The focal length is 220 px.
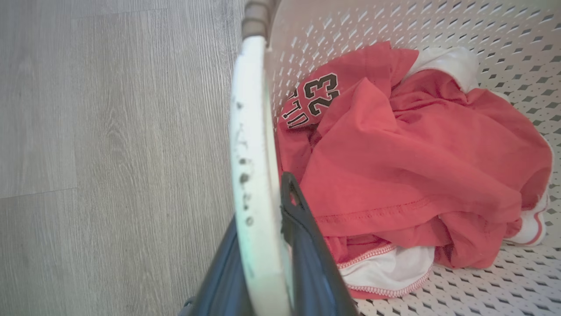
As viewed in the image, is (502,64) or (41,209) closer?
(502,64)

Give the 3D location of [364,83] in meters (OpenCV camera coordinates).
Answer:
(0.061, -0.047, 0.151)

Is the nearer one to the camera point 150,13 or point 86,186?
point 86,186

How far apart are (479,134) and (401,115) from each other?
7.2 cm

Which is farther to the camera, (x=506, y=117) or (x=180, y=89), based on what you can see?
(x=180, y=89)

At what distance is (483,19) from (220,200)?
398mm

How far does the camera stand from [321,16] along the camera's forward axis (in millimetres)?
152

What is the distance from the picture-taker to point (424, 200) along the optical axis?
15.6 centimetres

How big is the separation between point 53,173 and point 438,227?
1.800 ft

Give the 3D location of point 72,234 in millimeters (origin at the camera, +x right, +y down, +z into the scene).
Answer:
(-350, 143, 344)

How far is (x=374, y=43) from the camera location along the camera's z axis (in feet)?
0.619

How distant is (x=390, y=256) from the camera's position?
0.166m

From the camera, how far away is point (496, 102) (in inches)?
7.79

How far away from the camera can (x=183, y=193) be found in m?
0.365

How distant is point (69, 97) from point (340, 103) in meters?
0.467

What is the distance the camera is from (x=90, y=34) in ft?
1.275

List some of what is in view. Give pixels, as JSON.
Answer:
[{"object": "smooth white side handle", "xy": [250, 132]}]

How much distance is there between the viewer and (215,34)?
0.411 m
